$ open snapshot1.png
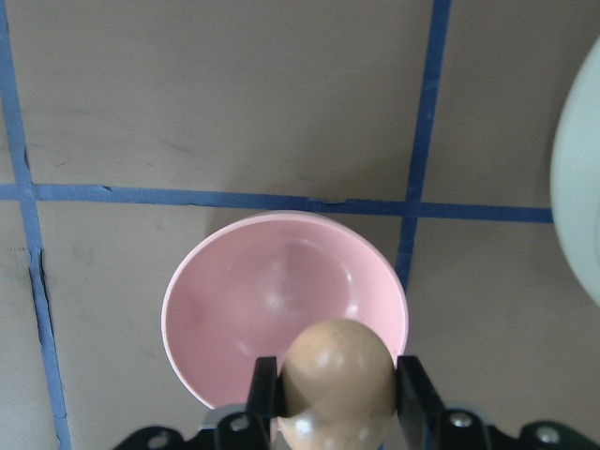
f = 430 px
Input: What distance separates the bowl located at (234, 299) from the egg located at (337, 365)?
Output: 5.8 in
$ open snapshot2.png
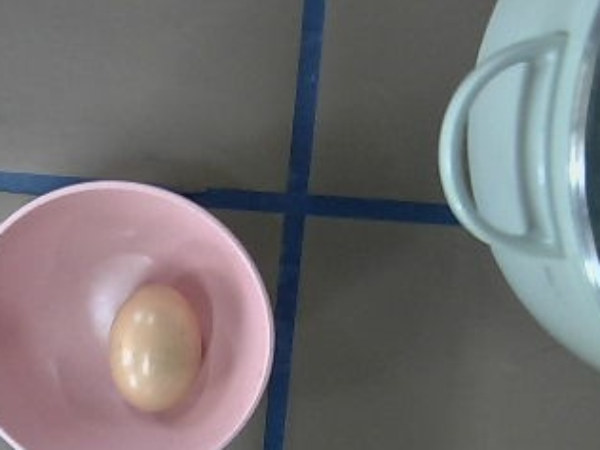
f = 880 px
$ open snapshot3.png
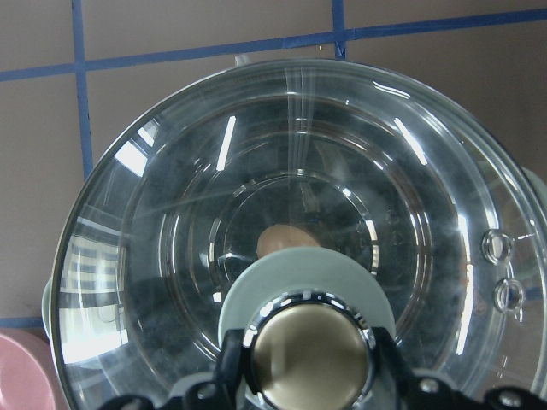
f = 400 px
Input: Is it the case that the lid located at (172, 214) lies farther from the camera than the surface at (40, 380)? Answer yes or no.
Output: No
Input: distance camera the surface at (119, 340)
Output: 9.0 in
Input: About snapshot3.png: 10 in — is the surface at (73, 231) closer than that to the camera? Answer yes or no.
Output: Yes
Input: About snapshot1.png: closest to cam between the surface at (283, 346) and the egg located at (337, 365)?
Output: The egg located at (337, 365)
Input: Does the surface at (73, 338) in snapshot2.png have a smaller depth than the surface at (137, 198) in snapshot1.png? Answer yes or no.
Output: No
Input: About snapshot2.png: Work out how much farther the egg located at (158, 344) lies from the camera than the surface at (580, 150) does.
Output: 4.0 in
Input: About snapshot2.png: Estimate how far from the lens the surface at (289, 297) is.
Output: 16.6 in
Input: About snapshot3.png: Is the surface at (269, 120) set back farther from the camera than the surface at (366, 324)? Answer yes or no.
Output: Yes
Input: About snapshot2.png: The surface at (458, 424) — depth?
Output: 17.2 in
